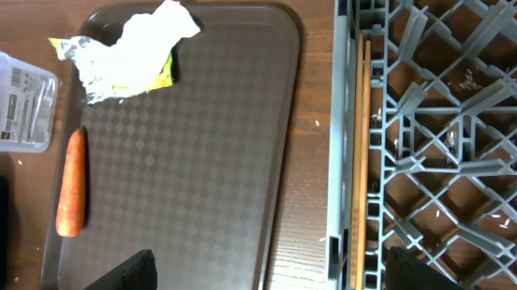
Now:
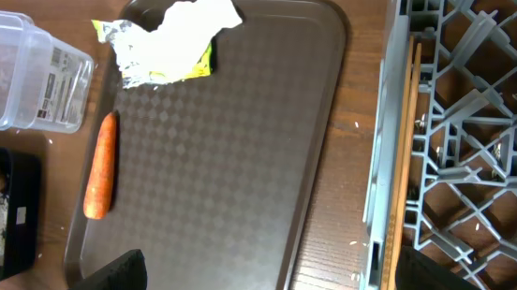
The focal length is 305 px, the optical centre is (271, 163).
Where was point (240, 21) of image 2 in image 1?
[198, 30]
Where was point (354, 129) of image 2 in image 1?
[315, 128]
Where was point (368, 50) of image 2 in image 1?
[323, 50]
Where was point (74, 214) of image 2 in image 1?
[48, 234]
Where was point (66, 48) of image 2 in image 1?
[27, 67]
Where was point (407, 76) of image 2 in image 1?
[359, 72]
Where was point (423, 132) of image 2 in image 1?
[380, 126]
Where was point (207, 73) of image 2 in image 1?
[169, 83]
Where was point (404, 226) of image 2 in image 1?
[367, 219]
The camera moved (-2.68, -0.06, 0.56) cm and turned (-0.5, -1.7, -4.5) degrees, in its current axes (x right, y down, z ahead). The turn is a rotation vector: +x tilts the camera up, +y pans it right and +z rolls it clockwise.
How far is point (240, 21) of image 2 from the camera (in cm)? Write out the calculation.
Match in image 1: (198, 30)
Lens distortion: small
Without the rotation = (198, 30) rotated by (0.5, 1.7, 4.5) degrees = (218, 23)
Shift in x = 218 - 240 = -22 px
Pixels from centre = 218 - 271 = -53 px
Depth = (focal length * move right - pixels from centre * move ahead) / shift = (305 * (-2.68) - (-53) * 0.56) / (-22) = (-817.4 - (-29.68)) / (-22) = -787.72 / (-22) = 35.8 cm
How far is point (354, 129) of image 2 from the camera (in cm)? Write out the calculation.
Match in image 1: (315, 128)
Lens distortion: small
Without the rotation = (315, 128) rotated by (0.5, 1.7, 4.5) degrees = (327, 129)
Shift in x = 327 - 354 = -27 px
Pixels from centre = 327 - 271 = 56 px
Depth = (focal length * move right - pixels from centre * move ahead) / shift = (305 * (-2.68) - 56 * 0.56) / (-27) = (-817.4 - 31.36) / (-27) = -848.76 / (-27) = 31.4 cm
